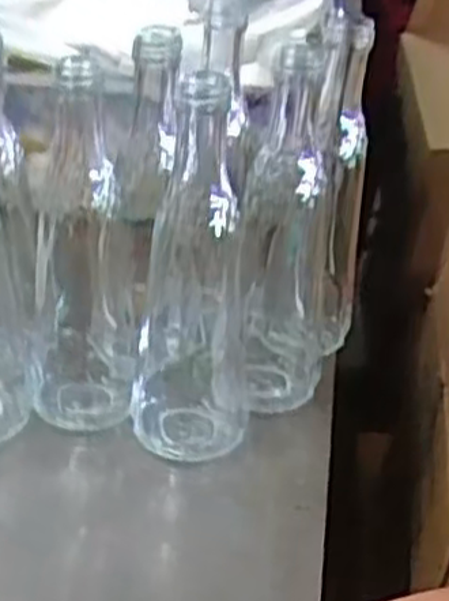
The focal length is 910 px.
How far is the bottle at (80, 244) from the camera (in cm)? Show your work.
Endpoints: (87, 58), (84, 431)
Physical size ≈ 21.4 cm
Size in pixels = √((87 - 84)² + (431 - 58)²) = 373 px
Distance from the camera = focal length × physical size / size in pixels = 910 × 21.4 / 373 = 52.2 cm
